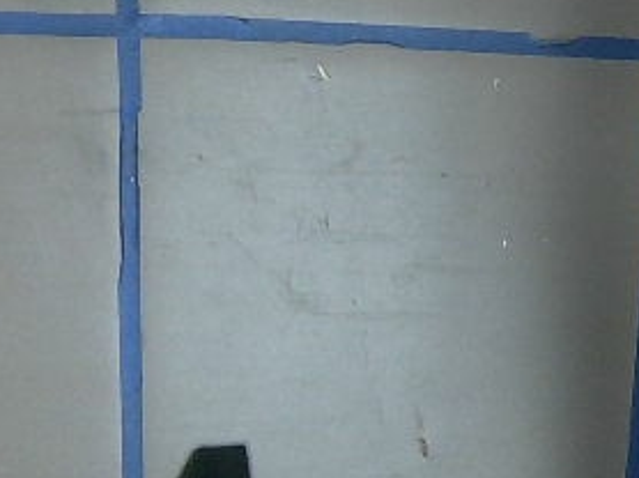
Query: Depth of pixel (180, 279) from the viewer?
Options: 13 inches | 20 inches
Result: 20 inches
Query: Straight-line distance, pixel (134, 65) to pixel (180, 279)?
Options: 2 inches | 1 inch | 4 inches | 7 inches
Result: 4 inches
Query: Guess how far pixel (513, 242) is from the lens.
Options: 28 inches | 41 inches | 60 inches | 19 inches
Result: 19 inches
